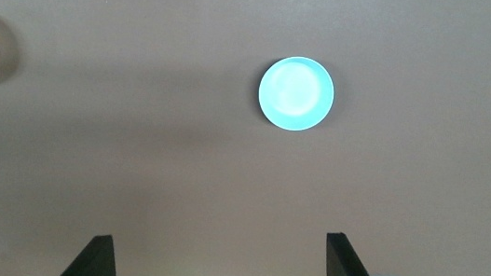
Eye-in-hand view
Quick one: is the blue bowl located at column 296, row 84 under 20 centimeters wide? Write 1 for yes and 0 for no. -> 1
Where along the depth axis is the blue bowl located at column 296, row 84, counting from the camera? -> 23.9 inches.
